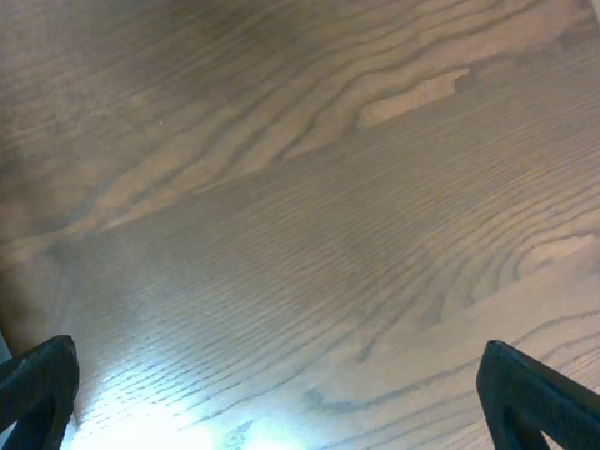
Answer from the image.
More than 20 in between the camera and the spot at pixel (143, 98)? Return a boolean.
False

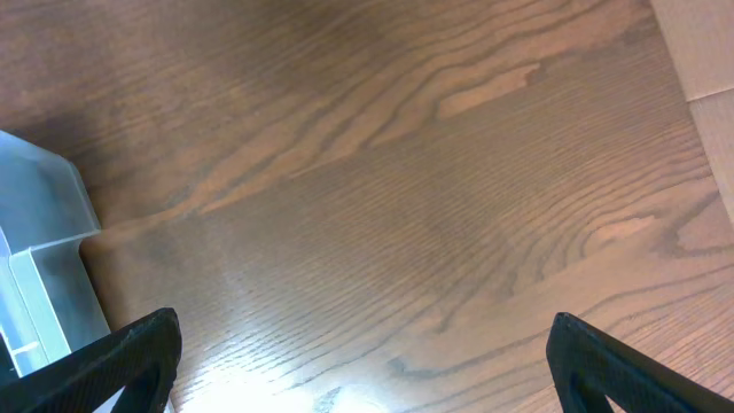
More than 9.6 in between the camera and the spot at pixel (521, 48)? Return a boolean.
True

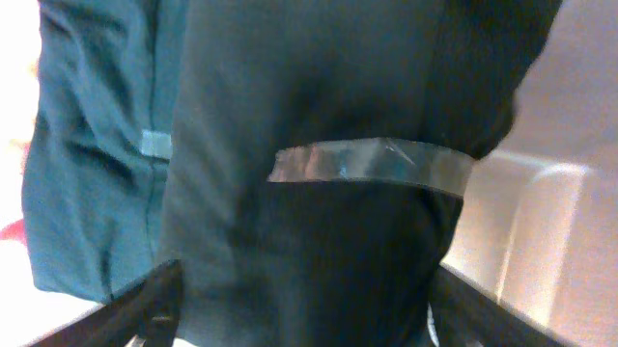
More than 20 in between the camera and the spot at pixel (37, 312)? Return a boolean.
False

